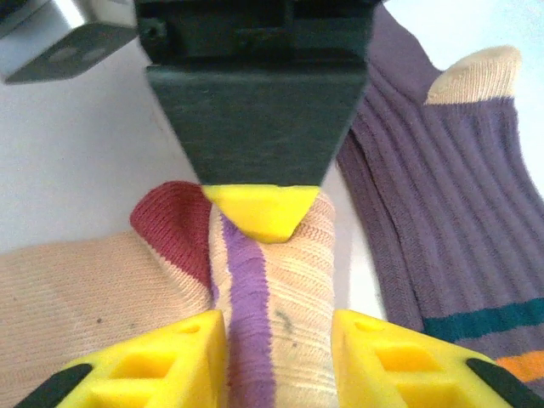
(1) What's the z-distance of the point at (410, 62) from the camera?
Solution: 0.197 m.
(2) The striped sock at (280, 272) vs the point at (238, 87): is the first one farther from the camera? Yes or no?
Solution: Yes.
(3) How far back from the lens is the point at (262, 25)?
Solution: 0.075 m.
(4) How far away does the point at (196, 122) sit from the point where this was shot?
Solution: 0.085 m.
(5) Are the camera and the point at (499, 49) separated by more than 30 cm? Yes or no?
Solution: No.
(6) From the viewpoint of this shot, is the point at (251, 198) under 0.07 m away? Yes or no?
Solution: No.
